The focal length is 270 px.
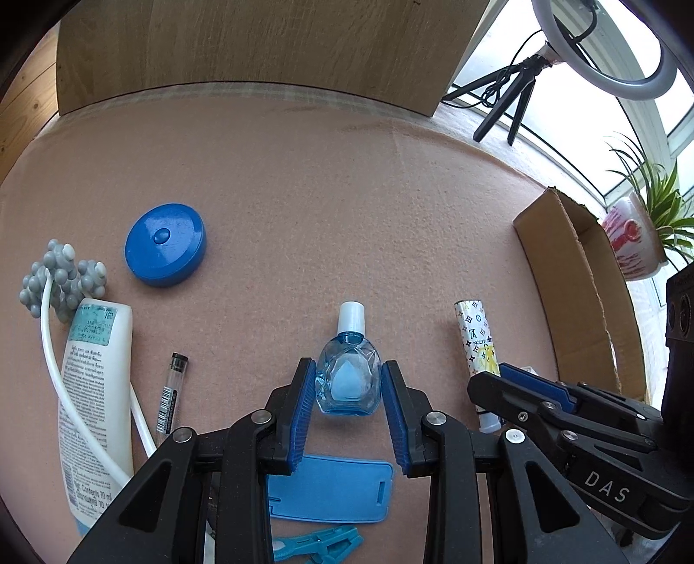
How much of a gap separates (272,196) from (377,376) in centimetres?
11.9

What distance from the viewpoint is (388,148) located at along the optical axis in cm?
20.8

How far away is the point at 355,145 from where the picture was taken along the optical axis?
19.6 cm

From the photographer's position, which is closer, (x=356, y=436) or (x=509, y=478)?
(x=509, y=478)

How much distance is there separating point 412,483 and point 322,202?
171 mm

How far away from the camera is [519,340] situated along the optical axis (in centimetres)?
16.9

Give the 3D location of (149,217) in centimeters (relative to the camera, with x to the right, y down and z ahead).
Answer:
(-10.9, -4.3, 11.2)

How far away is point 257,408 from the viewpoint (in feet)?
0.349

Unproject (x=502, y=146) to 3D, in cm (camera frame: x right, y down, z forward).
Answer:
(25.1, -24.0, 33.2)

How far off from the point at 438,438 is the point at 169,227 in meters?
0.150

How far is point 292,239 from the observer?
14.5 cm

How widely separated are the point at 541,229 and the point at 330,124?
8.40 inches

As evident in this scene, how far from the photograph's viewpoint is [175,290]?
114mm

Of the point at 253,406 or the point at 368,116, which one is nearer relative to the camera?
the point at 253,406

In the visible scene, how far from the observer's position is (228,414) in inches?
3.98

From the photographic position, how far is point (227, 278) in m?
0.125

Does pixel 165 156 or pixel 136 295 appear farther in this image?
pixel 165 156
